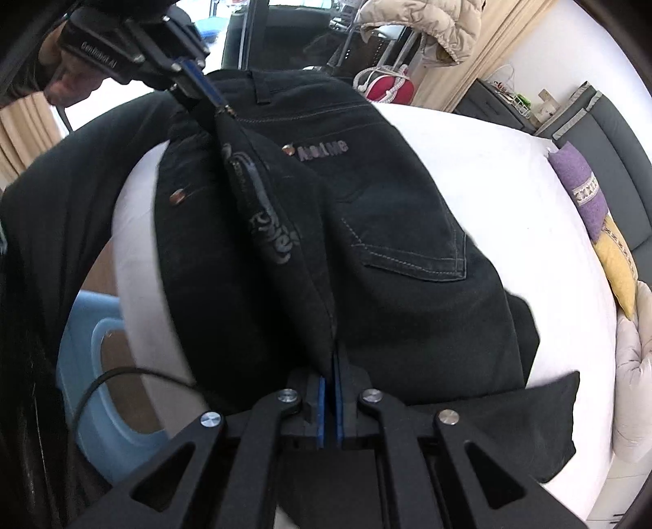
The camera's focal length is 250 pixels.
[INFO] the spot at pixel (359, 145) observed depth: 198 millimetres.
[INFO] the spot at pixel (531, 208) ↔ the spot at pixel (501, 213) distance: 163 millimetres.
[INFO] depth at the spot at pixel (501, 213): 306 millimetres.
[INFO] depth separation the spot at pixel (531, 208) to the spot at pixel (458, 99): 793 millimetres.
[INFO] the spot at pixel (445, 320) camera depth: 154 millimetres.
[INFO] the spot at pixel (445, 320) to the spot at pixel (458, 99) dist: 1771 millimetres.
[INFO] range the spot at pixel (497, 173) to the spot at pixel (430, 103): 1286 millimetres.
